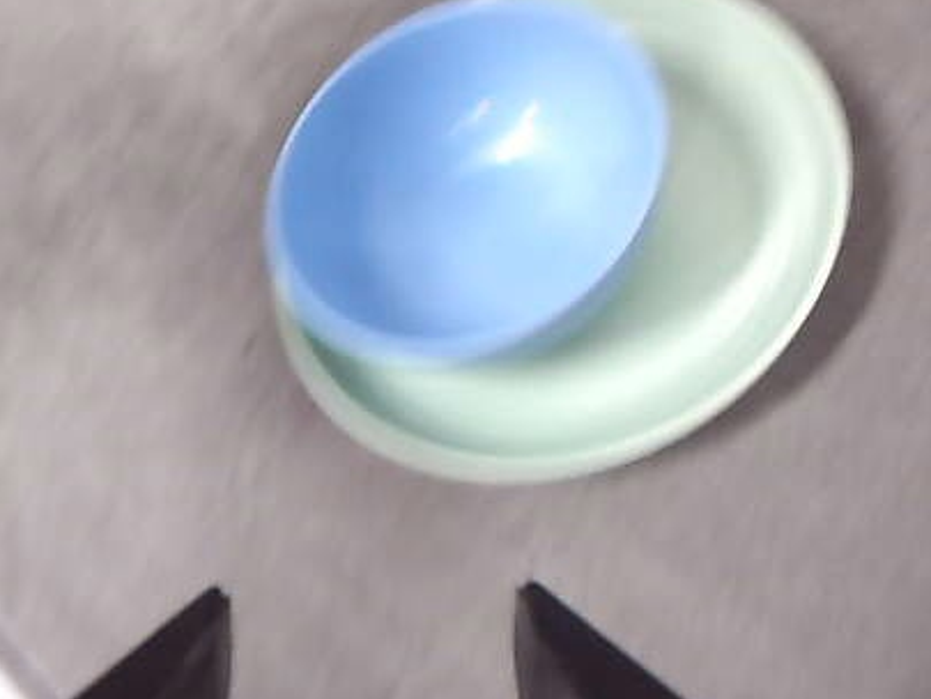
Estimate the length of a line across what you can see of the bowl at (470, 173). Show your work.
Actual span ≈ 13.2 cm
Opposite edges: (272, 178), (658, 178)
Span in the image = 658 − 272 = 386 px
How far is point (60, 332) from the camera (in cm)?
45.9
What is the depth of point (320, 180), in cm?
37.7
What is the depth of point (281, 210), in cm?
36.3
